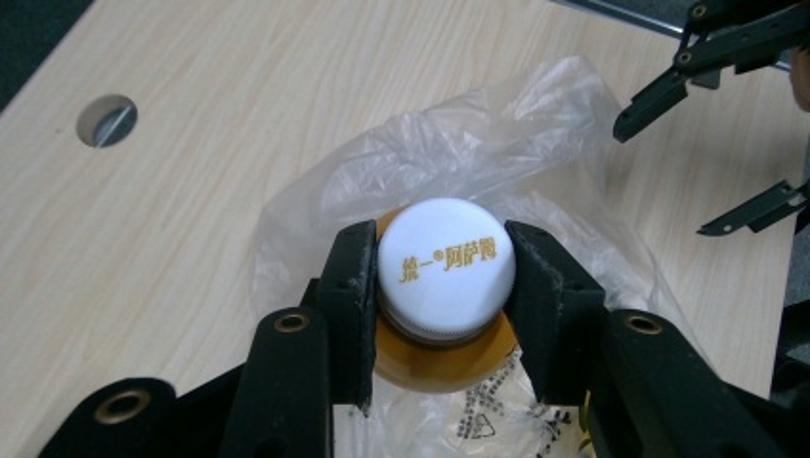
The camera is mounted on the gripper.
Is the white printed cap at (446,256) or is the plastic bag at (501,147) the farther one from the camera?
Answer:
The plastic bag.
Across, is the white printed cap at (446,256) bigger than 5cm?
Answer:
No.
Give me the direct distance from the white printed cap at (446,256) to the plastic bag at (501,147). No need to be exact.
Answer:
Approx. 19cm.
